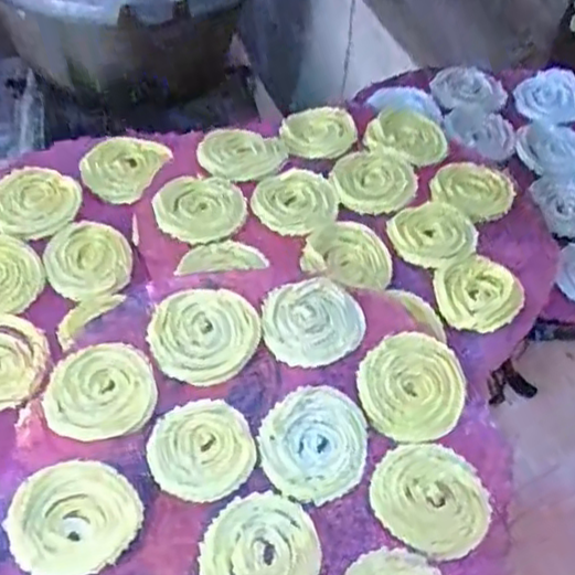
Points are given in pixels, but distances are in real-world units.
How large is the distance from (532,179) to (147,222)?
365 mm

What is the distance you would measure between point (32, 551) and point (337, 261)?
1.029 ft

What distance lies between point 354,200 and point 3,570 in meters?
0.403

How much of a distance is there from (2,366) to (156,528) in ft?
0.551

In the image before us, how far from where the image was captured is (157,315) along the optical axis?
0.564 m

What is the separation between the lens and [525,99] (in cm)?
80.2

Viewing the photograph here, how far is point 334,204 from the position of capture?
2.182 ft

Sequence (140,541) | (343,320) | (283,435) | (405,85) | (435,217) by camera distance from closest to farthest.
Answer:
(140,541)
(283,435)
(343,320)
(435,217)
(405,85)

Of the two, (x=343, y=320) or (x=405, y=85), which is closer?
(x=343, y=320)

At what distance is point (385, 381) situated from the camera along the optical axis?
21.58 inches

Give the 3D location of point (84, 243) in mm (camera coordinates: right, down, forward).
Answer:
(-165, -36, 622)

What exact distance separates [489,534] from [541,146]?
16.68 inches

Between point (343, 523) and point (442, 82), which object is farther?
point (442, 82)

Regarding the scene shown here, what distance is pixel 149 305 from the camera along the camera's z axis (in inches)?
22.68

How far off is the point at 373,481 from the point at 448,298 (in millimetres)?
170

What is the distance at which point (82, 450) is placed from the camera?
50.2 cm

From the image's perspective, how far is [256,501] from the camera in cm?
49.2

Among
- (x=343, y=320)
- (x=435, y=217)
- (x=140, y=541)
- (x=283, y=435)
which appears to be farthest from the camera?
(x=435, y=217)

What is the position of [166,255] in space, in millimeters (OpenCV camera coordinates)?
(-100, -26, 628)

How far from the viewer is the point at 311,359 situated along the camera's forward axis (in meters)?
0.548

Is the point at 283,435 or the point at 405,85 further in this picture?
the point at 405,85

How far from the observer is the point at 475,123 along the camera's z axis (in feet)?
2.550

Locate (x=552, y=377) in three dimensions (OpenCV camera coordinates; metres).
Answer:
(0.205, 0.070, 0.575)
